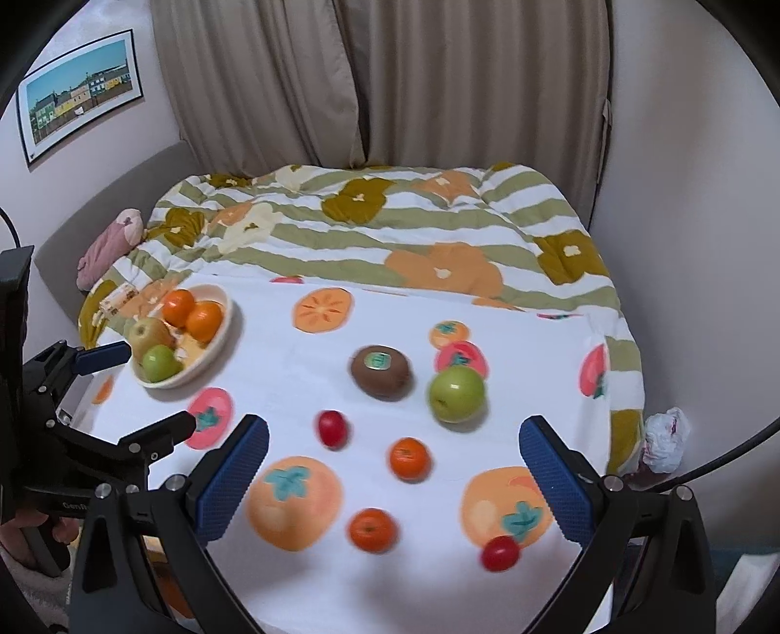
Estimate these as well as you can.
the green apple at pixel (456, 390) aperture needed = 0.053 m
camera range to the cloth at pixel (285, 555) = 0.199 m
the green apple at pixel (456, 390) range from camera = 0.249 m
